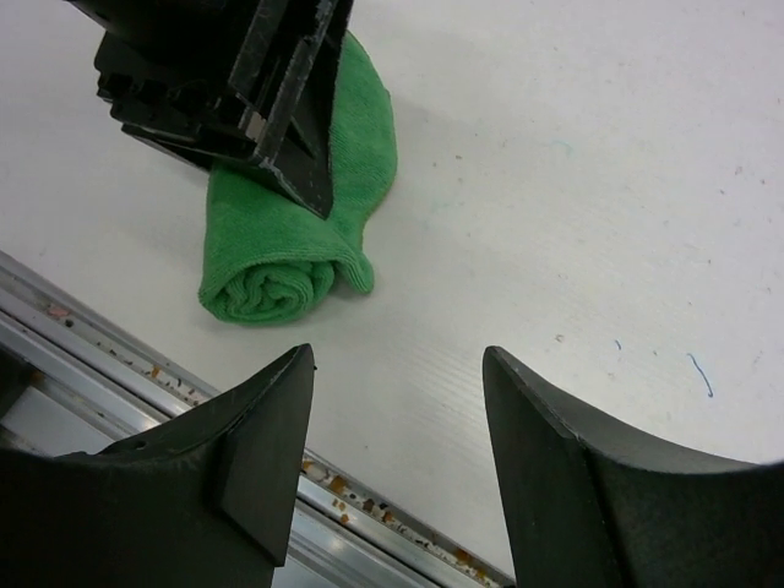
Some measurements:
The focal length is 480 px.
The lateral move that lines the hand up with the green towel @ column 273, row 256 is 0.053 m to the left.
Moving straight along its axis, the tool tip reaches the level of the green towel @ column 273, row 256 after 0.063 m.
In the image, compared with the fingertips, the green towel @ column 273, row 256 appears higher.
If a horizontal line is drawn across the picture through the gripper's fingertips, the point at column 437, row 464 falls below it.
